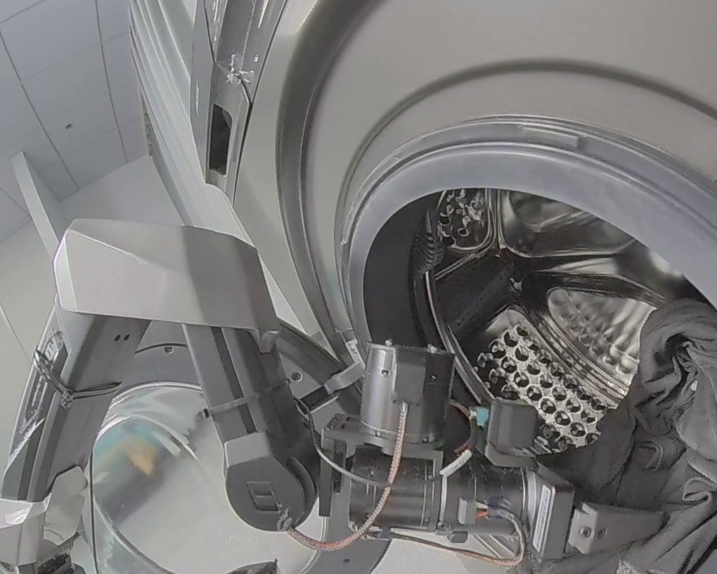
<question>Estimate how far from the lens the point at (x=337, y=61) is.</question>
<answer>Depth: 0.167m.</answer>
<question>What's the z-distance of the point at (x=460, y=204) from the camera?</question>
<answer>Its depth is about 0.483m.</answer>
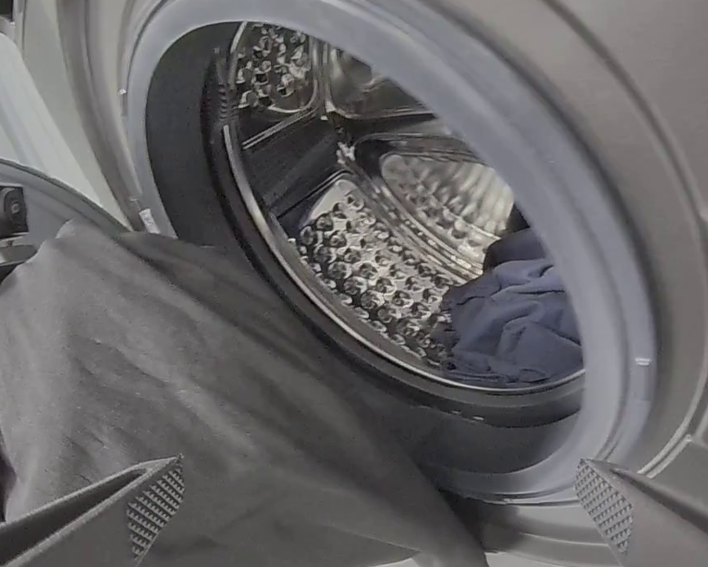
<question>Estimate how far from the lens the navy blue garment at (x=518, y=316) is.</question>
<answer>Depth: 0.334m.</answer>
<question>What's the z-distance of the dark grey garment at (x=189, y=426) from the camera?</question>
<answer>Its depth is about 0.133m.</answer>
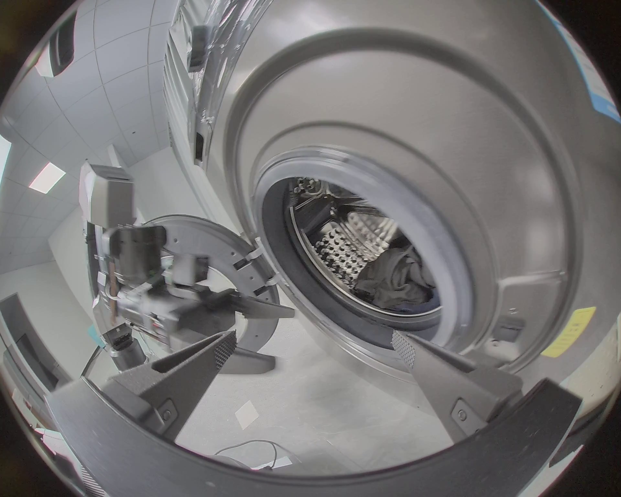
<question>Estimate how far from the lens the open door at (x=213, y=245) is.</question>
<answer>Depth: 0.312m.</answer>
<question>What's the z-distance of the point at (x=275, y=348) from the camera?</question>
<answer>Its depth is about 0.705m.</answer>
